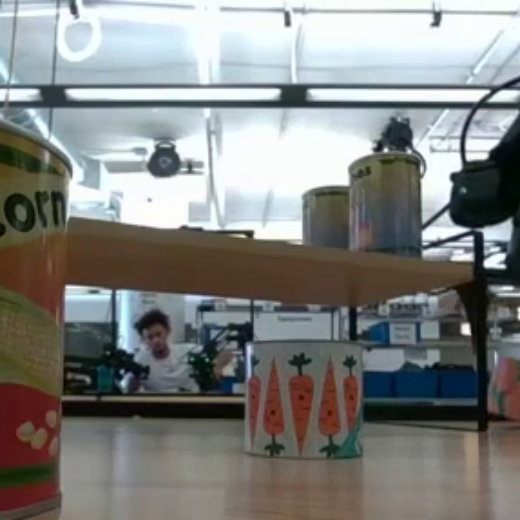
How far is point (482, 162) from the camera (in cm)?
66.2
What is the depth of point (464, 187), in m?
0.66
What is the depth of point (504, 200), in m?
0.63
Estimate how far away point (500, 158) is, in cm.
62.9
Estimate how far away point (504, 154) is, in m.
0.61
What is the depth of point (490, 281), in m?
0.62
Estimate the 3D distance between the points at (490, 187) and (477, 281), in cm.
10.2
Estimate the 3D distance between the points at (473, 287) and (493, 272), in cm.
2.6
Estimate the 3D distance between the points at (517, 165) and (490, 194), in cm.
3.9
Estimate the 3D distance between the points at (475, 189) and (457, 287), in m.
0.12
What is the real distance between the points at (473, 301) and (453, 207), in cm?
12.8
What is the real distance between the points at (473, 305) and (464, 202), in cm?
12.7
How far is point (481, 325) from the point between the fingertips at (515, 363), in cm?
5.4
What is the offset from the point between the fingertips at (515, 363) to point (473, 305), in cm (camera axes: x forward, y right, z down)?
1.1, -3.7, -5.9
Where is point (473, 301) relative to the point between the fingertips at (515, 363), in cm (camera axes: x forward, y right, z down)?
1.1, -3.8, -6.3
